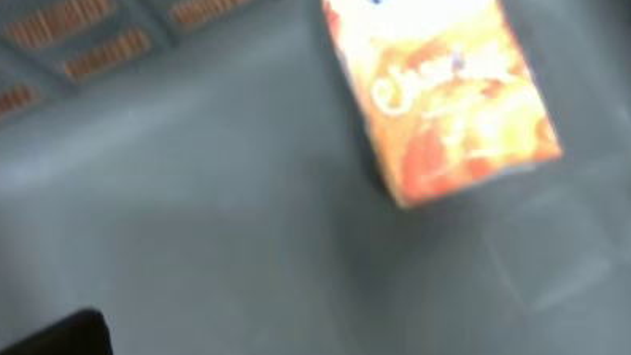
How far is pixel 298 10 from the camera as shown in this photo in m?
0.185

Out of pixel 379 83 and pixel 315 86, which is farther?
pixel 315 86

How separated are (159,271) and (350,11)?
0.359 feet

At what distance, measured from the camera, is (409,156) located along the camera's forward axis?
0.548 feet

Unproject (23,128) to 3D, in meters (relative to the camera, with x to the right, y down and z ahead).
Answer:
(-0.097, -0.017, 0.182)

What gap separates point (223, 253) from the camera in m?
0.183

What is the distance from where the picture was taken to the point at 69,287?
184 millimetres

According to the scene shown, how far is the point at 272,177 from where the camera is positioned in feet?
0.618

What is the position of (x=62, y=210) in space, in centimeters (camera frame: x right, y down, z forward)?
(-8.6, 1.1, 18.8)

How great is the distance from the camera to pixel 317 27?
18.9 cm

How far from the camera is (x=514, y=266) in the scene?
180 millimetres

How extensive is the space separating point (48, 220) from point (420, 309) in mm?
132

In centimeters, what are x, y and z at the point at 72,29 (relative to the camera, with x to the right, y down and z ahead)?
(-6.7, -4.1, 14.9)

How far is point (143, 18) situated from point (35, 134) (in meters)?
0.061

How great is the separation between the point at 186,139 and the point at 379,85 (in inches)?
2.85

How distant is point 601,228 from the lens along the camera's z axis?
0.586ft

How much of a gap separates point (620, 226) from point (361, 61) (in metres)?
0.112

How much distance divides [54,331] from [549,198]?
158 mm

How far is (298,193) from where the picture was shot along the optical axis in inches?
7.37
